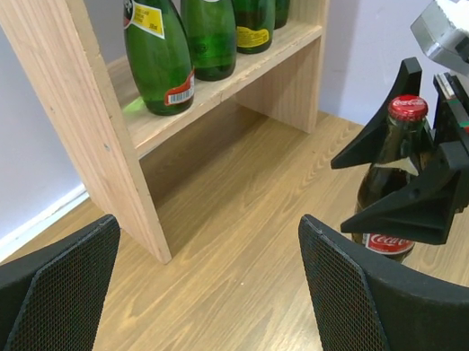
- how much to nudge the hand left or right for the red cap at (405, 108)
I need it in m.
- right: 0.149 metres
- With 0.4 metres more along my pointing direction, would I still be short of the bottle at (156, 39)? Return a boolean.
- false
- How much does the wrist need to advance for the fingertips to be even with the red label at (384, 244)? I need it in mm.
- 87 millimetres
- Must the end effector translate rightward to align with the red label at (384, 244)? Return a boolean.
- true
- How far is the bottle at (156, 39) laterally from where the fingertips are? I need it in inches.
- left: 2.3 inches
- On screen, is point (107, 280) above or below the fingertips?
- below
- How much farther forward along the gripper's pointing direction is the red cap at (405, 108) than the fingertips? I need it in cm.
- 13.5 centimetres
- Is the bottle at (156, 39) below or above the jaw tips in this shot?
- above
